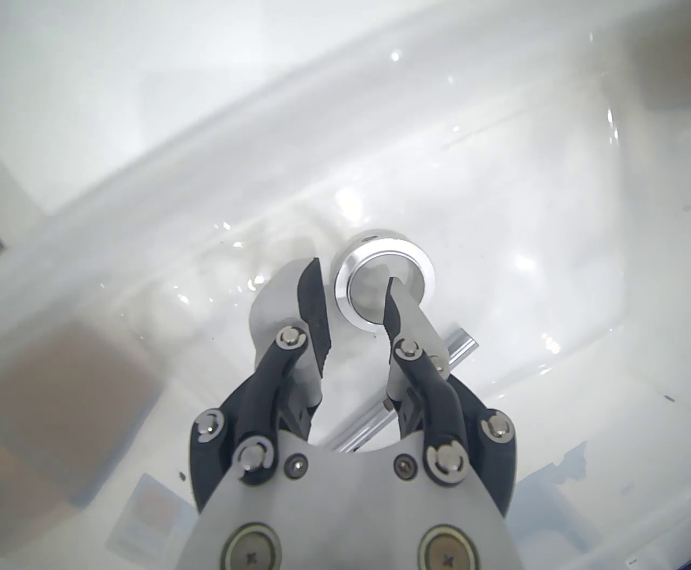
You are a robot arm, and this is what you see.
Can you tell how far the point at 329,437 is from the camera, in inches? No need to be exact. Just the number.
7

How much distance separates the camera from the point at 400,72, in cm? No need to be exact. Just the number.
11

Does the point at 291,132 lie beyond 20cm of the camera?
no

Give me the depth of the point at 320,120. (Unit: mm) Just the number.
109

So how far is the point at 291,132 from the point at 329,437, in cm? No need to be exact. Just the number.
18

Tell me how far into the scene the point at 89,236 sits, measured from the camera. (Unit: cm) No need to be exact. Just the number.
11

